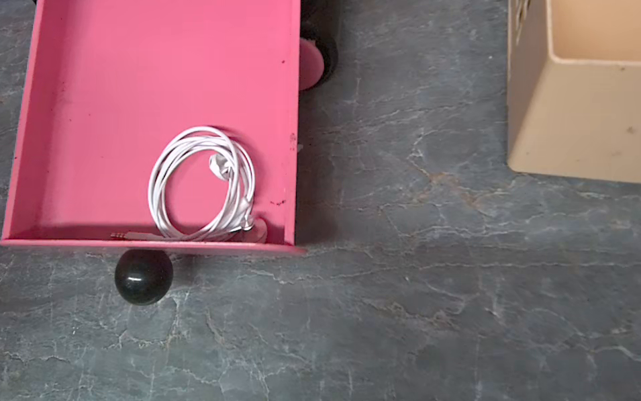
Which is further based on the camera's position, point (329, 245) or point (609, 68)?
point (329, 245)

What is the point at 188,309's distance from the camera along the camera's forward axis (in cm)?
27.3

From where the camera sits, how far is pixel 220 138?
10.16 inches

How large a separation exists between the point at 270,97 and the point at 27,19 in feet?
1.115

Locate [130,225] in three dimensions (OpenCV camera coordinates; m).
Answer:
(-0.117, 0.014, 0.267)

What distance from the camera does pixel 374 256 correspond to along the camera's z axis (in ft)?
0.905

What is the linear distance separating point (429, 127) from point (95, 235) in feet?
0.739

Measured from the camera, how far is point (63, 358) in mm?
268

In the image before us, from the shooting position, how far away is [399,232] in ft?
0.920

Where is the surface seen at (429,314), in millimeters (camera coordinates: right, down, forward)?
(58, 57, 257)

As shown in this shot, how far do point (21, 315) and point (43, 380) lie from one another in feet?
0.158

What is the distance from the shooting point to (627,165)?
260 mm

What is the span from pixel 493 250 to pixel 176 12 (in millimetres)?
236

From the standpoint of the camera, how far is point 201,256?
28.8 cm

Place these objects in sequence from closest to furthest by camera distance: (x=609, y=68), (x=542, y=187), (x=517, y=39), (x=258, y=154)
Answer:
1. (x=609, y=68)
2. (x=258, y=154)
3. (x=542, y=187)
4. (x=517, y=39)

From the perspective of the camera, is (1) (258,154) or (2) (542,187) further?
(2) (542,187)

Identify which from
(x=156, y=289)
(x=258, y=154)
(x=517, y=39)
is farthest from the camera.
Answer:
(x=517, y=39)

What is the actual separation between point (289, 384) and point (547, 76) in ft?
0.628

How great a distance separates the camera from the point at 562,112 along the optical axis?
0.765 ft

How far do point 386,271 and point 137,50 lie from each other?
8.01 inches

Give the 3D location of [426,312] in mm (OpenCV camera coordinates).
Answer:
(57, 56, 258)

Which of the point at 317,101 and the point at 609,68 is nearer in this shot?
the point at 609,68

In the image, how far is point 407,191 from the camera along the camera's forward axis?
0.293 meters
